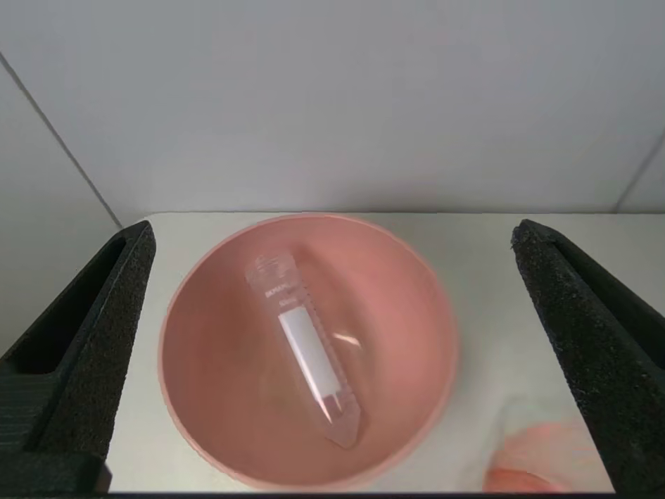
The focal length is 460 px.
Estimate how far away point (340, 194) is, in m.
0.351
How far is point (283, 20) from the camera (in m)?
0.240
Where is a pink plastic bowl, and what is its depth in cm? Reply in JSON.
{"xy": [234, 400], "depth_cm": 26.7}
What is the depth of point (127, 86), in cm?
28.2
